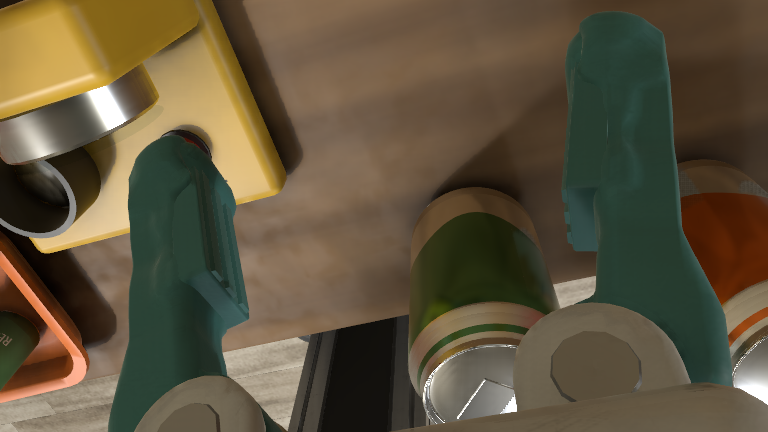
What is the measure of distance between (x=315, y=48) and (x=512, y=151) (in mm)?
111

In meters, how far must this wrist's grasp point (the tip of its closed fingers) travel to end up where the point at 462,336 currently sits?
0.12

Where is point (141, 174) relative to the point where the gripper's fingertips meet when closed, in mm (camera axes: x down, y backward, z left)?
(12, 7, 47)

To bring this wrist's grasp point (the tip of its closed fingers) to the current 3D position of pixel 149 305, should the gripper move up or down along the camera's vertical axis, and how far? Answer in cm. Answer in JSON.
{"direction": "down", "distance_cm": 3.4}

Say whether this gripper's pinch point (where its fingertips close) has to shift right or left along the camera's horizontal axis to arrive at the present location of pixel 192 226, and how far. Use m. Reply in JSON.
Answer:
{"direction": "left", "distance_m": 0.034}

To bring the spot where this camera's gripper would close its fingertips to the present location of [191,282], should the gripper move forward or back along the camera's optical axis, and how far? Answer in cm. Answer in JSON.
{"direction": "back", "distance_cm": 2.5}

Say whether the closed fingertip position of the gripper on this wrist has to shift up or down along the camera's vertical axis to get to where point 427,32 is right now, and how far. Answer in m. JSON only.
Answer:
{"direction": "up", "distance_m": 0.066}

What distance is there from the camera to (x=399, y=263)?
34.1cm

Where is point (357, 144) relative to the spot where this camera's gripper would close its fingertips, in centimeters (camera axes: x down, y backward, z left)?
(-1.7, -18.3, 1.4)

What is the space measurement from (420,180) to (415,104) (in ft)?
0.14

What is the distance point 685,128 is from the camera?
29.0 cm

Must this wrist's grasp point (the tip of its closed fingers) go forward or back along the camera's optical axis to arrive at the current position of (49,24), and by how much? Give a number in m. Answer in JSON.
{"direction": "forward", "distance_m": 0.050}

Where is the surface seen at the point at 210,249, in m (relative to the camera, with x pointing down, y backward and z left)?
(0.006, -0.101, 0.030)

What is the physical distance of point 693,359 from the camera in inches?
2.50

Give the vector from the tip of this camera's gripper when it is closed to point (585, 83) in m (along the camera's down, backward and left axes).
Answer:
(-0.002, 0.024, -0.034)

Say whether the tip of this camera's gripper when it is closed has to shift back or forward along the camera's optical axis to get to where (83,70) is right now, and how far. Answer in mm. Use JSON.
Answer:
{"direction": "forward", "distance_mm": 56}

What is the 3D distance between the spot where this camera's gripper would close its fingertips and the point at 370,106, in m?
0.18

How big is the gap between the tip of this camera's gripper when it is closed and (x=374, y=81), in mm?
172

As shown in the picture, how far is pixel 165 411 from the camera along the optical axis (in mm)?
77
